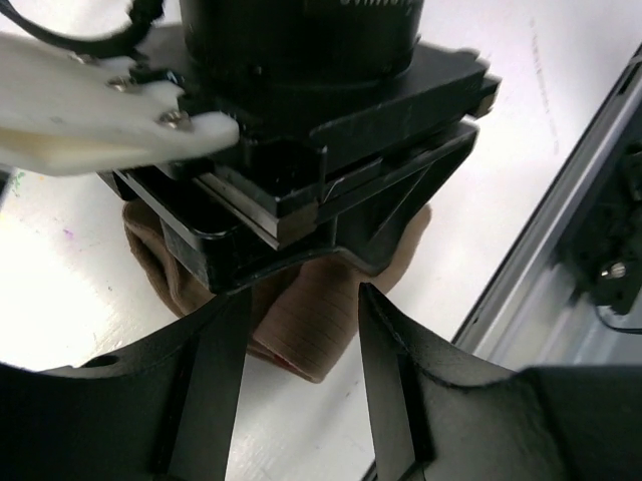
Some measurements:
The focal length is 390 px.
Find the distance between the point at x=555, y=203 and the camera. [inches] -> That's 10.6 in.
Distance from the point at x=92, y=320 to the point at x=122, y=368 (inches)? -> Just about 4.7 in.
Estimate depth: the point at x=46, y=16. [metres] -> 0.177 m.
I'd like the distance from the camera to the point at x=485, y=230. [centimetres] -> About 24.6 cm from the camera.
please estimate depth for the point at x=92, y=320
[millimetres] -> I'd say 169 mm.
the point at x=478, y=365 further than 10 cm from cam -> No
